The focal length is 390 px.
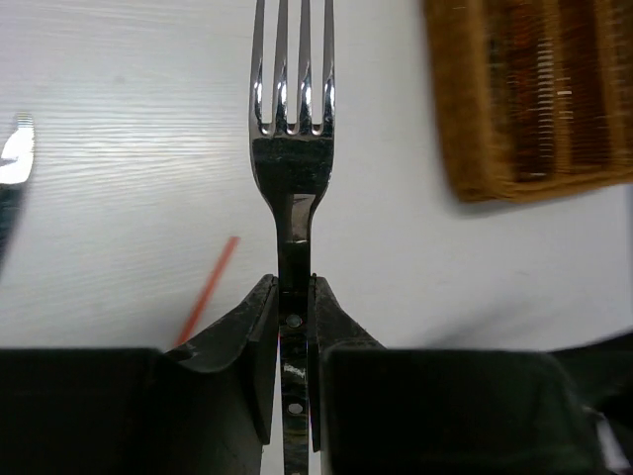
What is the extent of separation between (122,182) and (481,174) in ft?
0.93

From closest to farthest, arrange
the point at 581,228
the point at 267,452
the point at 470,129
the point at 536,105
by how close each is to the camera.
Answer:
the point at 267,452, the point at 470,129, the point at 536,105, the point at 581,228

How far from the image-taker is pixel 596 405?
0.25m

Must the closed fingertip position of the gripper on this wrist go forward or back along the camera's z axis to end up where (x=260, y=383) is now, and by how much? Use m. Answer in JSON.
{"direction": "back", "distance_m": 0.059}

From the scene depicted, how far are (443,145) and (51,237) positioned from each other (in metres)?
0.33

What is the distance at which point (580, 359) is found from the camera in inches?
9.02

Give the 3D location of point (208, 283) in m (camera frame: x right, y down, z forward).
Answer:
(-0.073, 0.031, 0.282)

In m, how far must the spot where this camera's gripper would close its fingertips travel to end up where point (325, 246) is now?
0.18

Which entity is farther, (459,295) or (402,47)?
(459,295)

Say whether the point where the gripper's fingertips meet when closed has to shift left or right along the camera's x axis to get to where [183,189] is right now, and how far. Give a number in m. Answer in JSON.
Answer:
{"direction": "left", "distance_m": 0.083}

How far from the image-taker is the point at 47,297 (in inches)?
9.44

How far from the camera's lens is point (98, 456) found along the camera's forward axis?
30 mm

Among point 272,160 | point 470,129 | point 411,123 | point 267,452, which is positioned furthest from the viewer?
point 411,123

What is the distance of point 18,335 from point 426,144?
0.35m

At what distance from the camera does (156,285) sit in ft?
0.88

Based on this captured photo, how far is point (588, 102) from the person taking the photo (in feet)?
1.35

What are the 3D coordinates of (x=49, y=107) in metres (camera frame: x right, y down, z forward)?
(-0.160, -0.083, 0.237)

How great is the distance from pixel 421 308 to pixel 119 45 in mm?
325

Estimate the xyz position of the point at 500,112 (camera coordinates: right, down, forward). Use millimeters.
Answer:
(200, -134, 401)

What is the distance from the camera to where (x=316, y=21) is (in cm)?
31.6

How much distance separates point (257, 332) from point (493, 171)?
0.983 feet

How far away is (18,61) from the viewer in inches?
9.04

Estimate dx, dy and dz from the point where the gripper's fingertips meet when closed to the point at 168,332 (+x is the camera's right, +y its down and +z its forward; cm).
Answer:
(-9.3, 4.7, 12.2)

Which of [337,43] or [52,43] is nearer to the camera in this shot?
[52,43]

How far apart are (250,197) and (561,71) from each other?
38.6 centimetres

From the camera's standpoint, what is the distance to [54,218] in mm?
240

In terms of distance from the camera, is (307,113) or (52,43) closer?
(307,113)
